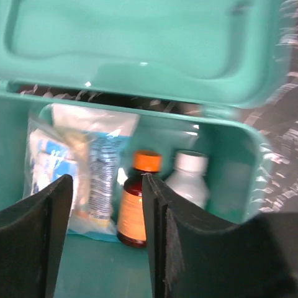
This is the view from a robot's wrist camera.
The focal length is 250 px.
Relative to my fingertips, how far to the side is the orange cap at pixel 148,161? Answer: 37 millimeters to the right.
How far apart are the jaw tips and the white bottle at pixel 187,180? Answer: 117 millimeters.
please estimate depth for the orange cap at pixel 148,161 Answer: 246 millimeters.
